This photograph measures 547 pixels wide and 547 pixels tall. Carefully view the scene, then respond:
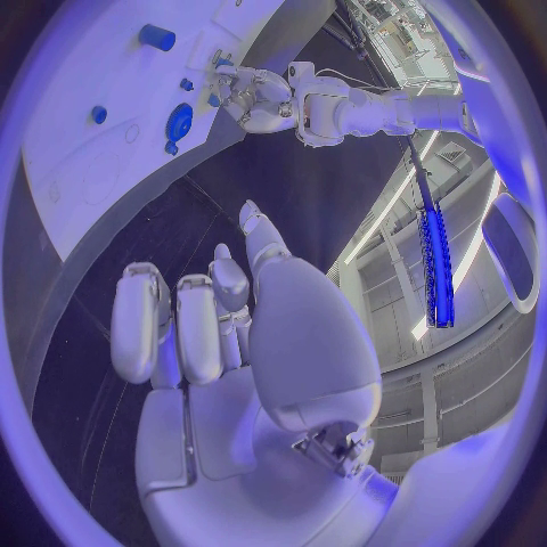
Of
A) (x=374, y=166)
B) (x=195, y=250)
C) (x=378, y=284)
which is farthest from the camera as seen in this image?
(x=378, y=284)

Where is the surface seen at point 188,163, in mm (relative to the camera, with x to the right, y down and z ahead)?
(-223, -247, 355)

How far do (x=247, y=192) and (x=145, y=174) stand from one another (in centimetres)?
84.3

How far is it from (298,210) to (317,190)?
0.19 meters

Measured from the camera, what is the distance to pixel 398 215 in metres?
2.59

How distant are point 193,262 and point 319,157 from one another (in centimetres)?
101.2

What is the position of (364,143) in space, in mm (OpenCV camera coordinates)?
(753, -825, 907)

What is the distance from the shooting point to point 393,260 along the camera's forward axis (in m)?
2.04

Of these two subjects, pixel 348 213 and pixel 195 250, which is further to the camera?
pixel 348 213

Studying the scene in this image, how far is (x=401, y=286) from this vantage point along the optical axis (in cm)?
180.2

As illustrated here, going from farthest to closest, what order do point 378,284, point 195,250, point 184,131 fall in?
point 378,284 > point 195,250 > point 184,131

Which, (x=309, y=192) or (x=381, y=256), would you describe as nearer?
(x=309, y=192)

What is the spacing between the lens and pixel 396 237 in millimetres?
2492

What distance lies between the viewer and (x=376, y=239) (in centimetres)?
267.7

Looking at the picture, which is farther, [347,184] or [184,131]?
[347,184]

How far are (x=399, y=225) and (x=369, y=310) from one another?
1.68 metres

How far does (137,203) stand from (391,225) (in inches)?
153.37

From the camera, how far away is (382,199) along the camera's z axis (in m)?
2.52

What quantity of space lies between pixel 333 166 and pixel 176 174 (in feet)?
3.54

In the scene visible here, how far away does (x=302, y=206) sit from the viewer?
111.1 cm

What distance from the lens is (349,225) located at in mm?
1224

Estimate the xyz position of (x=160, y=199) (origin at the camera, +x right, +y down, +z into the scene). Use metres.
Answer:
(-0.551, -0.300, 0.634)

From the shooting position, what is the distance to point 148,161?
19.3 centimetres
